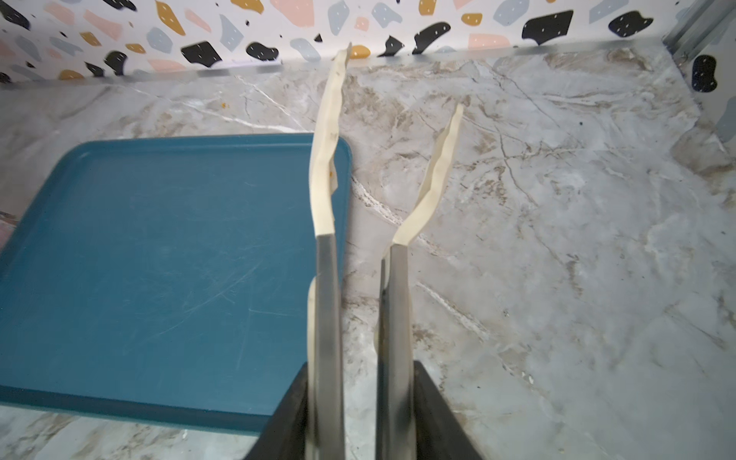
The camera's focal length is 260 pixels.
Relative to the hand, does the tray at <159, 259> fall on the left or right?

left

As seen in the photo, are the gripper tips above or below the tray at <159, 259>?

below

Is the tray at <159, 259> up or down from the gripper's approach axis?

down

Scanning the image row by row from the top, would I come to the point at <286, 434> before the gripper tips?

no

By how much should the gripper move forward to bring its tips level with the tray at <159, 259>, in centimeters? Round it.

16

